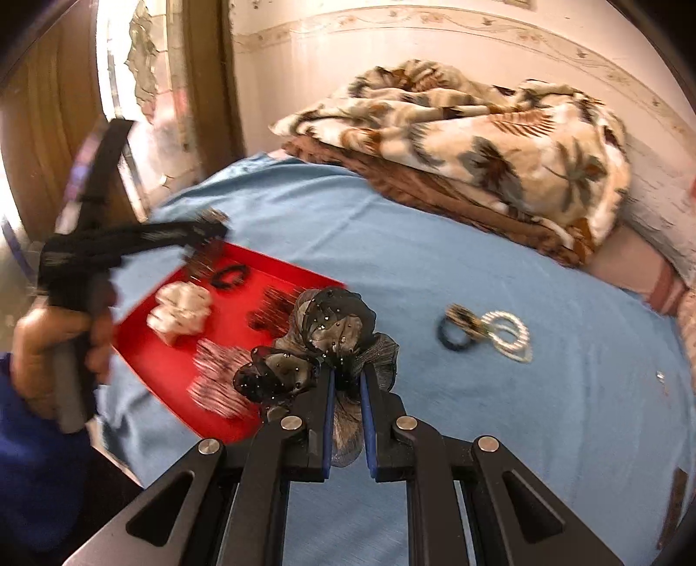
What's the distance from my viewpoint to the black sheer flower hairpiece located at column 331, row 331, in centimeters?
12.7 centimeters
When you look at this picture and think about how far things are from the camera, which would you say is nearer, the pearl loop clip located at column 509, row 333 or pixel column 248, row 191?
the pearl loop clip located at column 509, row 333
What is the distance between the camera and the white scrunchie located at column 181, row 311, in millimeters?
289 millimeters
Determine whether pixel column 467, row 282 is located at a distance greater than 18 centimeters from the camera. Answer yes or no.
yes
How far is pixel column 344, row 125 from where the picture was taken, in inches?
22.2 inches
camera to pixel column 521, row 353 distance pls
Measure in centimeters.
28.8 centimeters
